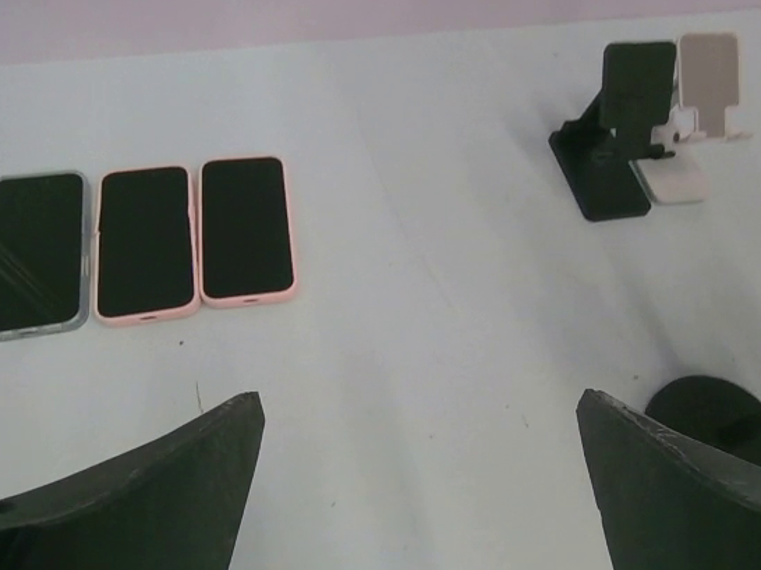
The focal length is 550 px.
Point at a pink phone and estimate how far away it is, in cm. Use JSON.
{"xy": [145, 239], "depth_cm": 43.4}
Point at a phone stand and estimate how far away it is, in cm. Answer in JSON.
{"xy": [594, 147], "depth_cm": 52.7}
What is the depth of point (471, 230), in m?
0.49
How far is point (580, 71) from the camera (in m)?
0.62
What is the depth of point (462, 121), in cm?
55.7
